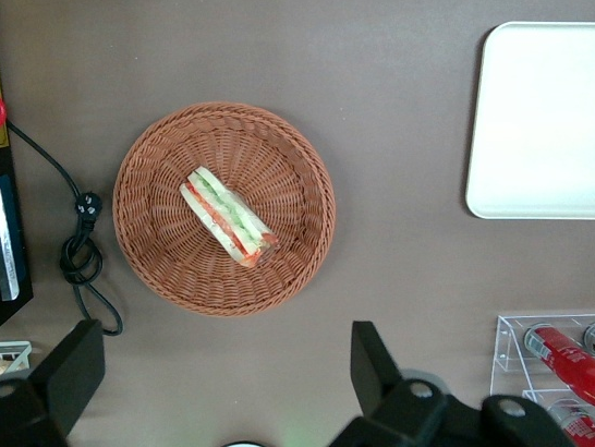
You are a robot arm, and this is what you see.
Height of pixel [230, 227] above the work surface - 106 millimetres
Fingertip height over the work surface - 444 millimetres
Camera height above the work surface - 591 millimetres
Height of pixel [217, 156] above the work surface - 15 millimetres
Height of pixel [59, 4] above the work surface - 0 millimetres
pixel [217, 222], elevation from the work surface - 95 millimetres
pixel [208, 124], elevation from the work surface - 33 millimetres
